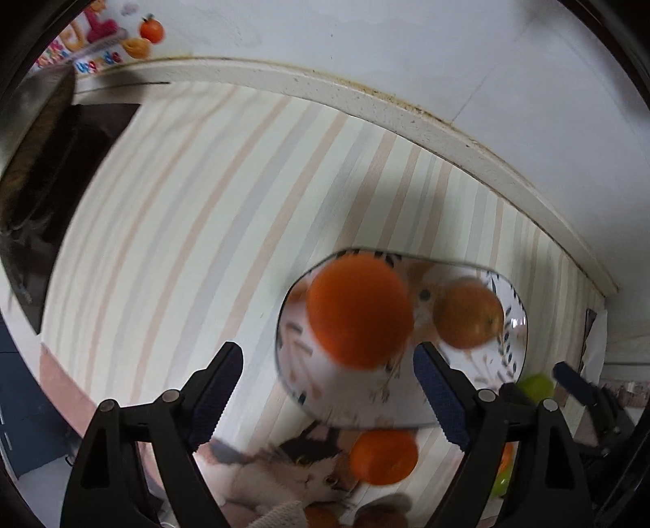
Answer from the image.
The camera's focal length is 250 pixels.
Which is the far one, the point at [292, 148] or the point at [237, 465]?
the point at [292, 148]

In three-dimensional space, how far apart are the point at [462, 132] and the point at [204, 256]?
31.9 centimeters

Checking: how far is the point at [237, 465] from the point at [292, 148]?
34.5 centimeters

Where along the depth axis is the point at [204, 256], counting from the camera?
22.1 centimeters

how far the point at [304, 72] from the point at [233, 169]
14.8 centimeters

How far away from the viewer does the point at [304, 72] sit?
22.2 centimeters

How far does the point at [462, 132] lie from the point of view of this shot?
22.8 centimeters

